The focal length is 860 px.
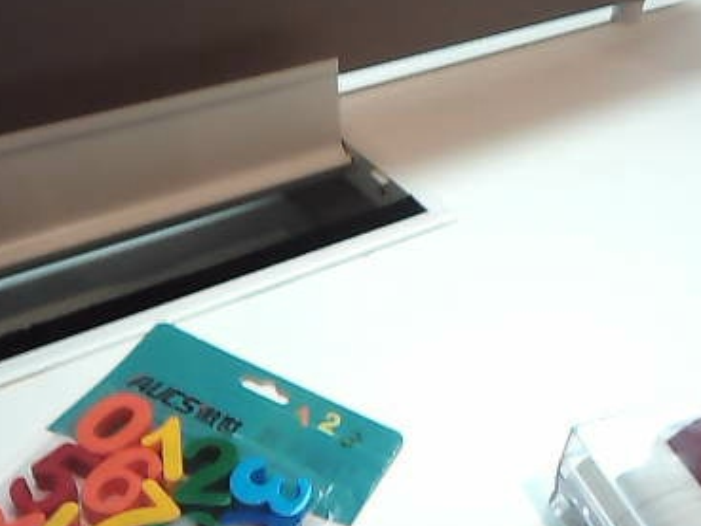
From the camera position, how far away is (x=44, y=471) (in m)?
0.324

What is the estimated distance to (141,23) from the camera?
0.465m

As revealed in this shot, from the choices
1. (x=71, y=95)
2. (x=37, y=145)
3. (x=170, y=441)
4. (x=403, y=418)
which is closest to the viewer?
(x=170, y=441)

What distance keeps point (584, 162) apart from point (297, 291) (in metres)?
0.222

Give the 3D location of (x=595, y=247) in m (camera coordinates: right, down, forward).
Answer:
(0.135, -0.008, 0.477)

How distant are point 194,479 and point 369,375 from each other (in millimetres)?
98

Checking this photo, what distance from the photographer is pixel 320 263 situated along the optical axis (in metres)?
0.452

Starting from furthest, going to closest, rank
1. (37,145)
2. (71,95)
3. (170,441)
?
(71,95) > (37,145) > (170,441)

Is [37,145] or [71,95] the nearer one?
[37,145]

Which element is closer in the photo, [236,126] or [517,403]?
[517,403]

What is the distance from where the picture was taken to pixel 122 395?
0.356m

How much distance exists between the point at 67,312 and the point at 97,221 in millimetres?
73

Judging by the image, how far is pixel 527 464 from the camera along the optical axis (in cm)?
35.7

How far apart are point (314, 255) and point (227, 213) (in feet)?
0.203

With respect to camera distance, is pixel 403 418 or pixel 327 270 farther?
pixel 327 270

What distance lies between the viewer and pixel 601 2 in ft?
2.245

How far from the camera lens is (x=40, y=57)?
1.457 ft

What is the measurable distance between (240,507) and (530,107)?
381 millimetres

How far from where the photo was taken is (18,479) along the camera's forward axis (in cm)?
32.1

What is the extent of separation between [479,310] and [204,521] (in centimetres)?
18.0

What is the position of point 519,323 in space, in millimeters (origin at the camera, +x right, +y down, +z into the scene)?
(83, 30, 425)

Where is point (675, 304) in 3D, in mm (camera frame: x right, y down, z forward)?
(165, 21, 442)

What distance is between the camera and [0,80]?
439 millimetres
